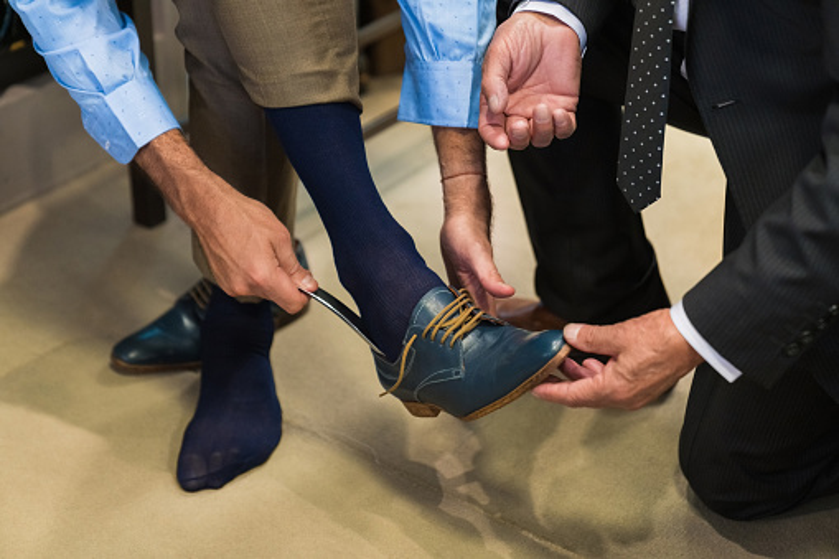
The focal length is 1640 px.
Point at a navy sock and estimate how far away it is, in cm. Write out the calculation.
Location: (355, 218)
Endpoints: (305, 106), (401, 347)
Apparent size = sqrt((401 - 305)^2 + (347 - 106)^2) = 259 px
Actual size ≈ 27.7 cm
Depth = focal length * actual size / apparent size = 1640 * 27.7 / 259 = 175.4 cm
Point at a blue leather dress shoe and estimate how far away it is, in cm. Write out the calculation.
Location: (180, 333)
Endpoints: (111, 366), (307, 267)
Apparent size = sqrt((307 - 111)^2 + (366 - 267)^2) = 220 px
Actual size ≈ 28.3 cm
Depth = focal length * actual size / apparent size = 1640 * 28.3 / 220 = 211.0 cm
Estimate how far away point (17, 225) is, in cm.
242.3
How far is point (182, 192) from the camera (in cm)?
176.5
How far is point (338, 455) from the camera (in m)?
1.968
